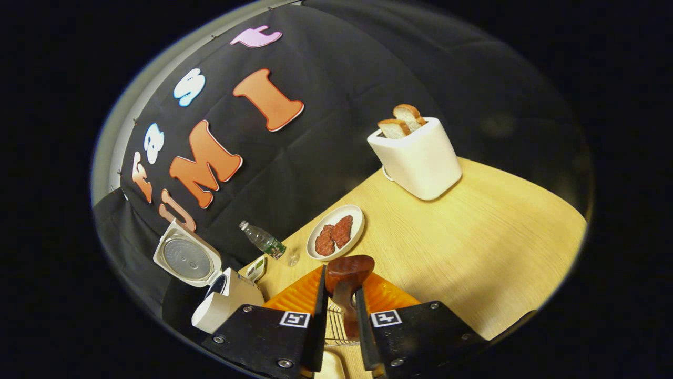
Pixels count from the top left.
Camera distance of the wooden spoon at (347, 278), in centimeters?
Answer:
9.6 centimeters.
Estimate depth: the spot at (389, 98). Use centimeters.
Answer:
53.2 centimeters.
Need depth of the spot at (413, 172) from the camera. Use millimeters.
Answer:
281 millimeters.
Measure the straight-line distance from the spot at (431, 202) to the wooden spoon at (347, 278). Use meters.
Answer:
0.294 meters.
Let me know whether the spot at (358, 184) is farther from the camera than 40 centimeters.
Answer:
Yes.
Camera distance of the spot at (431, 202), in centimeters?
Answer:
31.6 centimeters.
